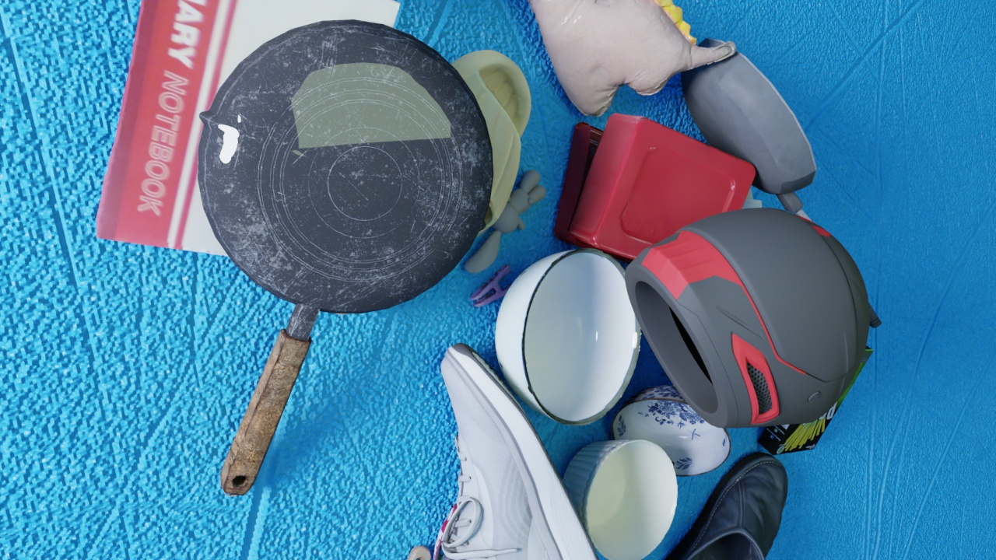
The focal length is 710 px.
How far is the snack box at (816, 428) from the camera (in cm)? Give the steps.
Opposite edges: (757, 441), (872, 351)
Real size ≈ 17.2 cm
Apparent size = √((872 - 757)² + (441 - 351)²) = 146 px
Distance from the camera = focal length · real size / apparent size = 710 · 17.2 / 146 = 83.6 cm
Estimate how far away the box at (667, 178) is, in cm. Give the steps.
Opposite edges: (570, 150), (743, 206)
Real size ≈ 17.4 cm
Apparent size = √((743 - 570)² + (206 - 150)²) = 182 px
Distance from the camera = focal length · real size / apparent size = 710 · 17.4 / 182 = 67.9 cm
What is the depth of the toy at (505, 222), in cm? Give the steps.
Opposite edges: (539, 173), (472, 273)
Real size ≈ 10.7 cm
Apparent size = √((539 - 472)² + (273 - 173)²) = 120 px
Distance from the camera = focal length · real size / apparent size = 710 · 10.7 / 120 = 63.3 cm
